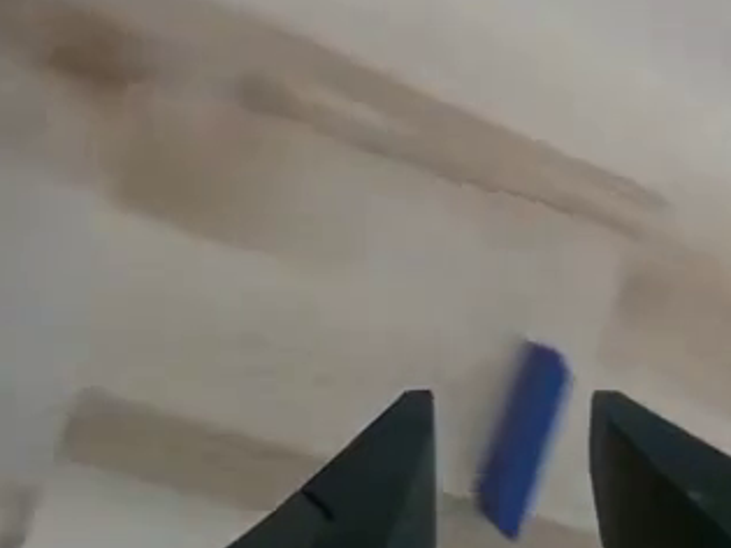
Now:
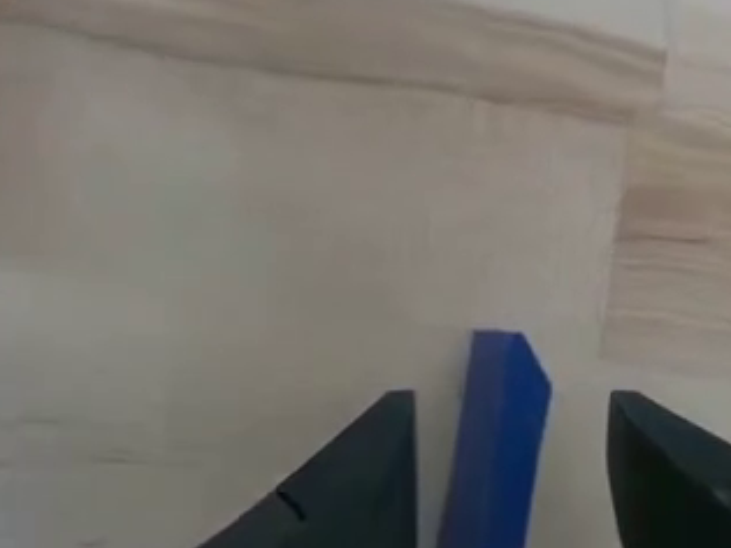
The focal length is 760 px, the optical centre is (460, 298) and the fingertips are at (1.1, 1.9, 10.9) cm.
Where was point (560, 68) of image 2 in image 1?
[601, 199]
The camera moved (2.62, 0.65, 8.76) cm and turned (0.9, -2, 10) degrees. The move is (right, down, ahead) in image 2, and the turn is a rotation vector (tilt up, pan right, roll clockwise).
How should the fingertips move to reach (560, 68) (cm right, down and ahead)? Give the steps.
In image 1: (601, 199)
Lens distortion: small
Without the rotation = (601, 199) rotated by (-0.9, 2, -10) degrees = (610, 185)
Shift in y = 185 - 68 = 117 px
Pixels from centre = 185 - 298 = -113 px
Depth = (focal length · move down - pixels from centre · move ahead) / shift = (760 · 0.65 - (-113) · 8.76) / 117 = (494 - (-989.88)) / 117 = 1483.88 / 117 = 12.7 cm
Right of the camera = (x - centre x) · depth / focal length = (560 - 460) · 12.7 / 760 = 1.7 cm
Down from the camera = (y - centre y) · depth / focal length = (68 - 298) · 12.7 / 760 = -3.8 cm
From the fingertips = (right, down, depth) - fingertips = (1.7, -3.8, 12.7) - (1.1, 1.9, 10.9) = (0.6, -5.7, 1.8) cm
Between the fingers? no
